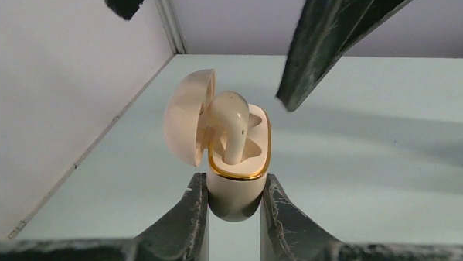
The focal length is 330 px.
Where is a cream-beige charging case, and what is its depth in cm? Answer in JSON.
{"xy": [220, 124], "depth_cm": 10.8}
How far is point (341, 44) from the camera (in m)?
0.112
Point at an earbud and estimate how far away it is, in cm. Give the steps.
Pixel: (229, 106)
Edges: (222, 92), (242, 155)
Span in pixels = √((242 - 222)² + (155 - 92)²) = 66 px
Physical span ≈ 2.2 cm
Distance from the camera = focal length · physical span / span in pixels = 330 · 2.2 / 66 = 11.0 cm
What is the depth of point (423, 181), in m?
0.449
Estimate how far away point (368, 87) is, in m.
0.619
